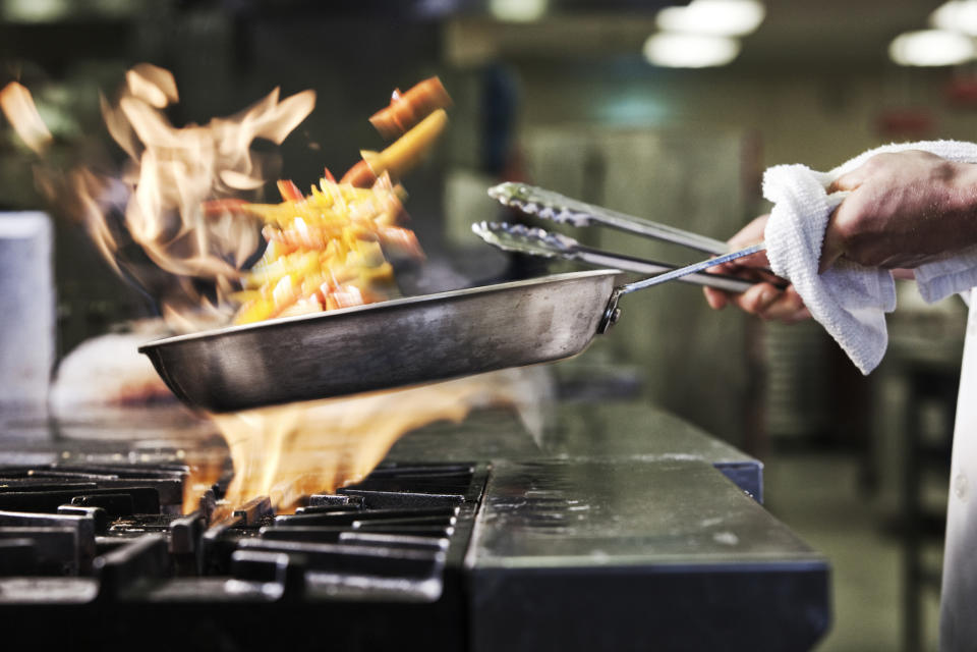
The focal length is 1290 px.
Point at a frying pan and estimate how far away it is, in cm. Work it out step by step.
Location: (399, 341)
Endpoints: (165, 377), (760, 245)
Size in the image = √((760 − 165)² + (377 − 245)²) = 609 px
Actual size ≈ 32.8 cm
Depth = focal length × actual size / size in the image = 1290 × 32.8 / 609 = 69.5 cm
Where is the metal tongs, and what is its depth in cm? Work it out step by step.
Location: (600, 258)
Endpoints: (472, 225), (753, 282)
Size in the image = √((753 − 472)² + (282 − 225)²) = 287 px
Actual size ≈ 17.2 cm
Depth = focal length × actual size / size in the image = 1290 × 17.2 / 287 = 77.3 cm
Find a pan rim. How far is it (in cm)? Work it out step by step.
Location: (370, 309)
Endpoints: (138, 349), (619, 272)
Size in the image = √((619 − 138)² + (349 − 272)²) = 487 px
Actual size ≈ 25.7 cm
Depth = focal length × actual size / size in the image = 1290 × 25.7 / 487 = 68.1 cm
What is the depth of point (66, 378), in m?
1.156
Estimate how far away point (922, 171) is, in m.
0.690
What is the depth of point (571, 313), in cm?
70.4
